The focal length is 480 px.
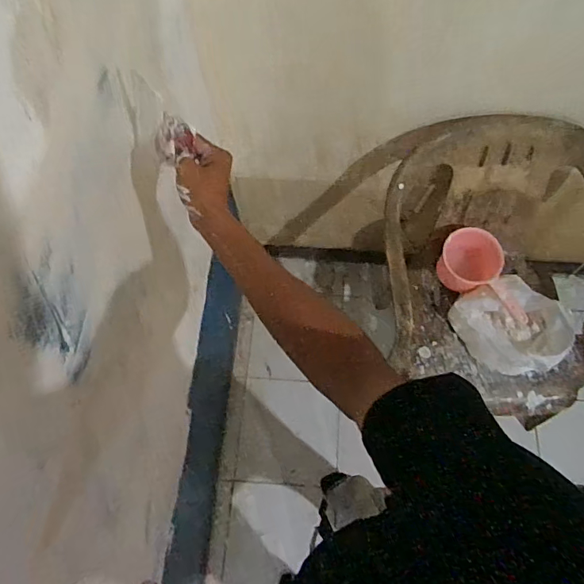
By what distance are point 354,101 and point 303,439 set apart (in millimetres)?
1028

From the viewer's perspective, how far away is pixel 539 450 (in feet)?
5.047

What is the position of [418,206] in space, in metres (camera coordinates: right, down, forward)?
(0.321, -0.217, 1.182)

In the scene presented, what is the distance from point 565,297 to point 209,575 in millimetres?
1561

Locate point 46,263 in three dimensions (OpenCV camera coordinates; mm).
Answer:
(-244, -30, 482)

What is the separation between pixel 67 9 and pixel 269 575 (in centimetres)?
144.9

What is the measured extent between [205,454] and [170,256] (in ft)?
2.762

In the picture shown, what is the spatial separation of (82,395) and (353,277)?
120.8 cm

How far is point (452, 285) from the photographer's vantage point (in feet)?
3.980

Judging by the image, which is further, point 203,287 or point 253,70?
point 203,287

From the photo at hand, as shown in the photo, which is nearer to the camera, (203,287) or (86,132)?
(86,132)

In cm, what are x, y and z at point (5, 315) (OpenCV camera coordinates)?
(-25.0, 1.9, 42.8)

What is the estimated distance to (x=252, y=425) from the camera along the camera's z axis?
61.10 inches

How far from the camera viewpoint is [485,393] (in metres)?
1.159

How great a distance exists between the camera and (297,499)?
1.500 m

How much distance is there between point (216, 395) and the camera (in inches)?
60.92

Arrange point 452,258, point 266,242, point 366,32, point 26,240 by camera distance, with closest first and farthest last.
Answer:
point 26,240, point 366,32, point 452,258, point 266,242

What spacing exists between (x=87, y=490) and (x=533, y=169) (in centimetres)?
110.5

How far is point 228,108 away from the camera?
1.049 meters

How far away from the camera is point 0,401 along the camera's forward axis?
432 mm

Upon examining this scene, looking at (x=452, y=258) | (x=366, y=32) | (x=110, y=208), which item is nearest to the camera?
(x=110, y=208)

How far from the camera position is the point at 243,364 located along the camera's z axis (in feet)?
5.194

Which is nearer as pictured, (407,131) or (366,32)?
(366,32)
